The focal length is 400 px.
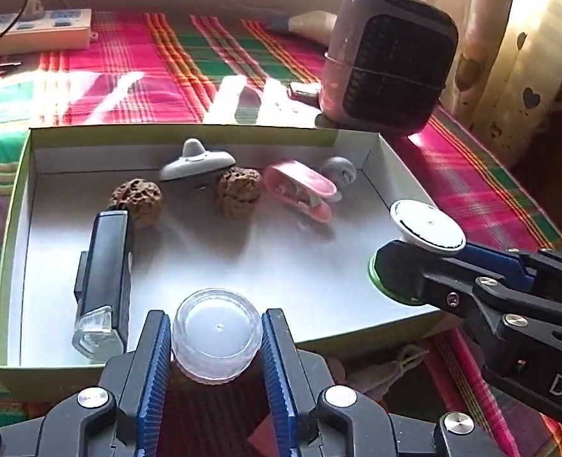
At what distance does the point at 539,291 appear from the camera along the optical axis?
148 mm

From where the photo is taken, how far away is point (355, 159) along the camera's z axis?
296mm

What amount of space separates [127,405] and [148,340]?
27 millimetres

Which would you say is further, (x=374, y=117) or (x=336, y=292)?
(x=374, y=117)

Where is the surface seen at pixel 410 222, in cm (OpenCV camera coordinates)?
(5.0, -0.2, 14.6)

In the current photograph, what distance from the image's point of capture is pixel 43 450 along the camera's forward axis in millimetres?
55

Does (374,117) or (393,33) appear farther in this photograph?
(374,117)

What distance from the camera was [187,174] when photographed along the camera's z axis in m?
0.209

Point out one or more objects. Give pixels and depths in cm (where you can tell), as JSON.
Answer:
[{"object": "white lid", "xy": [216, 342], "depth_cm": 11.1}, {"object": "pale floor", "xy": [381, 320]}]

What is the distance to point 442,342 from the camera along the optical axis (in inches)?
8.51

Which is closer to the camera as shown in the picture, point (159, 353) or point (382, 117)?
point (159, 353)

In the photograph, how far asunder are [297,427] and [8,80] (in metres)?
0.354

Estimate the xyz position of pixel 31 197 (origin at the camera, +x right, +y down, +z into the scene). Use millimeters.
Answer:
(-137, -17, 187)

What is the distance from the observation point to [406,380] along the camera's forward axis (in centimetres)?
19.2

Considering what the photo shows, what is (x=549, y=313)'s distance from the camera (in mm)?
98

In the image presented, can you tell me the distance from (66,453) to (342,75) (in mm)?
323

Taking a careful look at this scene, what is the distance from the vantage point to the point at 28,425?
0.210ft

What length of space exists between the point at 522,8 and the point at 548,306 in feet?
2.858
